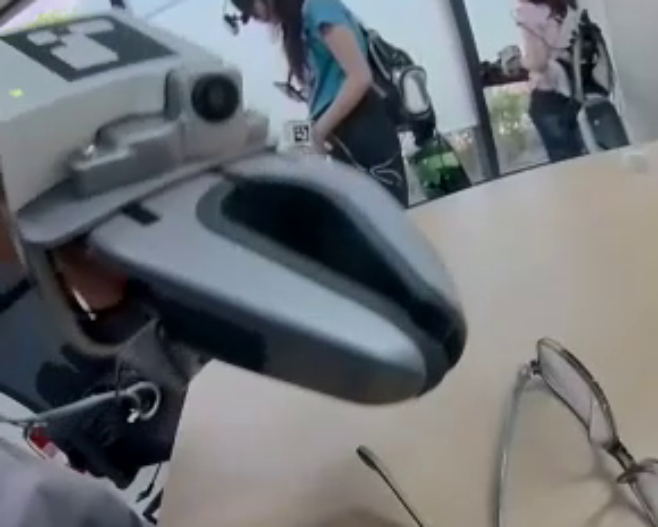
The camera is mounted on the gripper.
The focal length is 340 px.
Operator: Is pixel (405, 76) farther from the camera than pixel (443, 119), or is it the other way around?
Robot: pixel (443, 119)
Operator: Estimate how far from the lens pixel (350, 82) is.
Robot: 1.24 m
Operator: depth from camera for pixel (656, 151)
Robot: 0.53 m
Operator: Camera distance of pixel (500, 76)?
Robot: 2.07 m
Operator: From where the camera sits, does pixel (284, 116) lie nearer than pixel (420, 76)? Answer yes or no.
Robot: no
